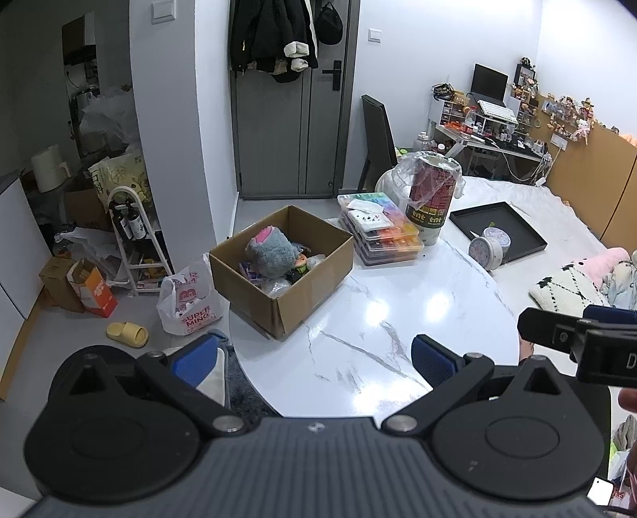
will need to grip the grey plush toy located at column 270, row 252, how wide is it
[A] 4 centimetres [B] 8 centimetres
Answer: B
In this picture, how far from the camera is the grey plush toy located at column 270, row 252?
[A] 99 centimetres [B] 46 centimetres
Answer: B
